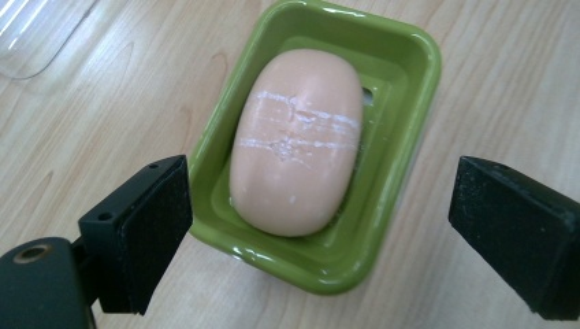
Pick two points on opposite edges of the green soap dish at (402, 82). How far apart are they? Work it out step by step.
Actual size: about 9.2 cm
Opposite edges: (217, 106), (405, 174)
Size in the image = sqrt((405 - 217)^2 + (174 - 106)^2) = 200 px
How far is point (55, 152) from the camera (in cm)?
19.1
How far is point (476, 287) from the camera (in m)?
0.14
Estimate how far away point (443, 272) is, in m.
0.15
